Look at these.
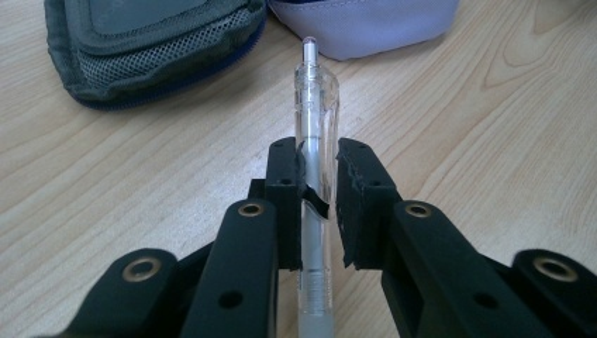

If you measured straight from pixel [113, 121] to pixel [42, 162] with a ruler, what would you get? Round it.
0.03 m
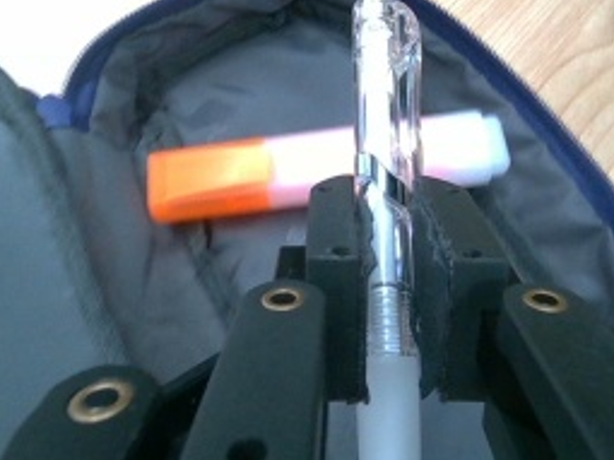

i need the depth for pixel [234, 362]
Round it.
0.07 m
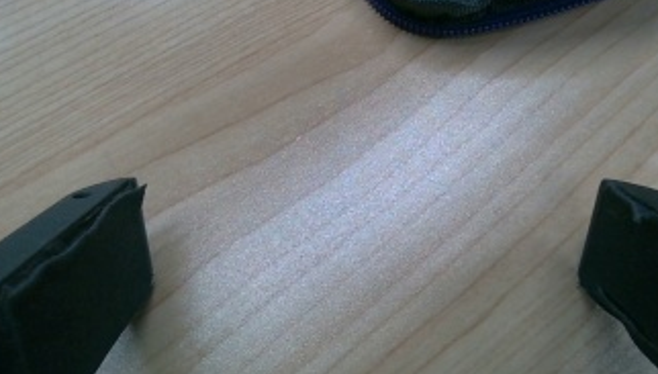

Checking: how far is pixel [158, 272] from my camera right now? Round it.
0.10 m
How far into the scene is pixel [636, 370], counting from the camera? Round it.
0.09 m
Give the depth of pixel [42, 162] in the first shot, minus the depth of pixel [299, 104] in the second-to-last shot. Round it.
-0.07 m
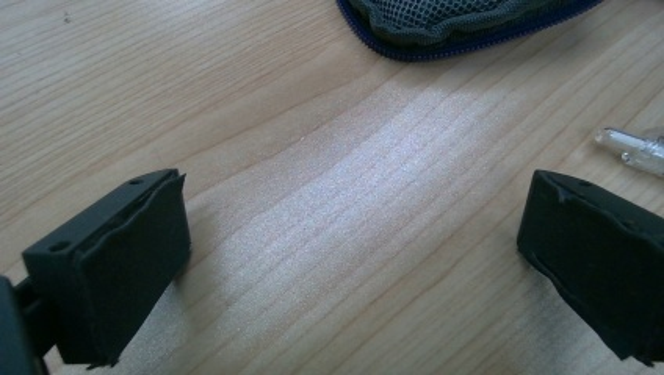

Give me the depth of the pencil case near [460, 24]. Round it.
0.11 m
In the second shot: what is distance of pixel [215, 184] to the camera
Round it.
0.17 m
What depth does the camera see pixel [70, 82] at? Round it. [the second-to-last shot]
0.12 m
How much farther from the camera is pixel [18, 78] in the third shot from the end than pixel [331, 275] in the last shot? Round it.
0.14 m
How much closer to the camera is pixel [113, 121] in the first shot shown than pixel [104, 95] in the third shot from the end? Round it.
0.05 m
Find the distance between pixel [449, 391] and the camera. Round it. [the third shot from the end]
0.09 m
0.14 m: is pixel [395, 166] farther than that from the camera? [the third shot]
no
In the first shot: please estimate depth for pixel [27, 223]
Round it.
0.12 m
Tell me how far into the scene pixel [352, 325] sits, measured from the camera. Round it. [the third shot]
0.09 m
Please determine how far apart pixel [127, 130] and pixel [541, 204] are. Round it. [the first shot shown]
0.20 m
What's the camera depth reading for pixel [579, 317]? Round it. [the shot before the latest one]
0.09 m
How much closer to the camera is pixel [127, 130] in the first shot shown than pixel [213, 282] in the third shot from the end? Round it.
0.04 m
